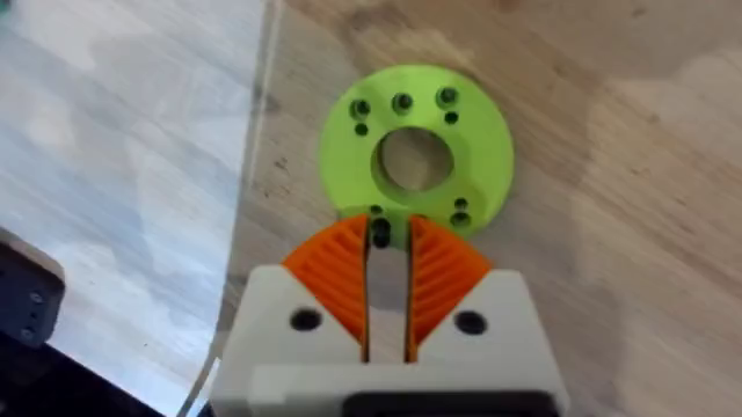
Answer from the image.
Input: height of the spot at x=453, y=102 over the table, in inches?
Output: 1.4 inches
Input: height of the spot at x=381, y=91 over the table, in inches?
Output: 1.5 inches
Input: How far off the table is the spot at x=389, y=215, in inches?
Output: 1.5 inches
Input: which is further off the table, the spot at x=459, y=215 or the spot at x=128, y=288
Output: the spot at x=459, y=215
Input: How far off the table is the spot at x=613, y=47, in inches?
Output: 0.0 inches
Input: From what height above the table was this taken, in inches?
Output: 8.1 inches
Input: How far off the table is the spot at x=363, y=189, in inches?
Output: 1.5 inches
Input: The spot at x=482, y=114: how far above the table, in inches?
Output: 1.4 inches
